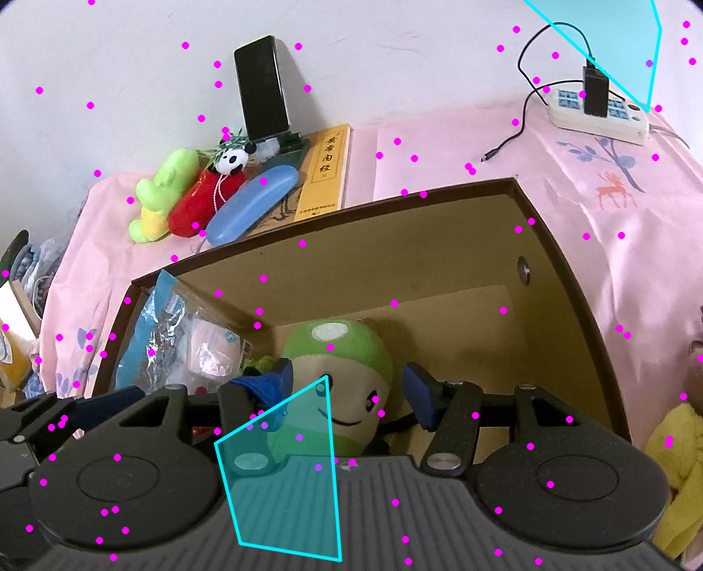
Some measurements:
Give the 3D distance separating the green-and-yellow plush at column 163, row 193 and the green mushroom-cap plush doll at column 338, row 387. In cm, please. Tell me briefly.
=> ~47.0 centimeters
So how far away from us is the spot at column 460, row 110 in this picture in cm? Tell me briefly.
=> Close to 47.5 centimeters.
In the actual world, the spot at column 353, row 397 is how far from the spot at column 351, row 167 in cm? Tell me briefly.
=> ~34.8 centimeters
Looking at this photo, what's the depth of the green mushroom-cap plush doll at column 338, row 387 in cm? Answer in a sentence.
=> I'd say 19.1 centimeters.
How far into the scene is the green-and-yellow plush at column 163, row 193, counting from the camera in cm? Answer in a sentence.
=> I'd say 47.2 centimeters.
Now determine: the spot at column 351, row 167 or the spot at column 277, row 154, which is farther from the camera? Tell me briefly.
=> Looks like the spot at column 277, row 154.
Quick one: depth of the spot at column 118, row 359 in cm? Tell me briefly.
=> Maybe 22.1 centimeters.
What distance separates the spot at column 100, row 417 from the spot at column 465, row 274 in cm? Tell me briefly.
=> approx 29.0 centimeters
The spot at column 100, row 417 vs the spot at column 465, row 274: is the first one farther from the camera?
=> No.
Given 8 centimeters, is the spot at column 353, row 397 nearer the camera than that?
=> No.
